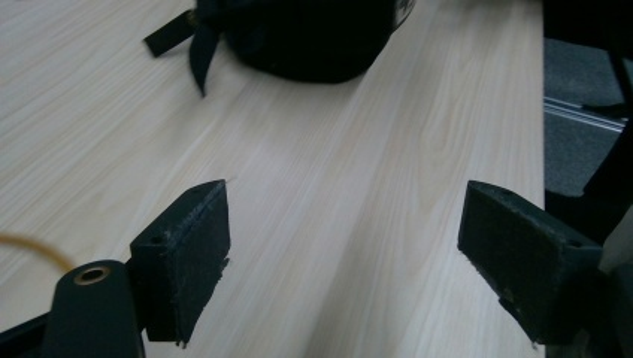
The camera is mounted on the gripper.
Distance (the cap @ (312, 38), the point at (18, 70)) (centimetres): 24.5
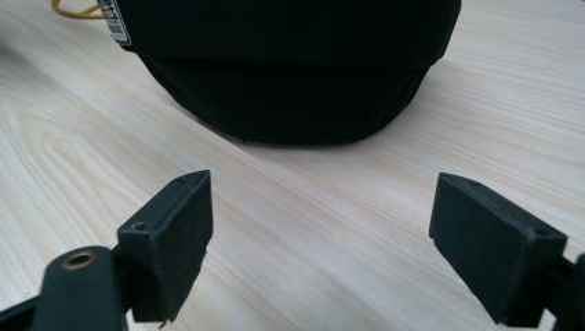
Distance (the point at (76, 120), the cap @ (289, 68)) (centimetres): 17.1
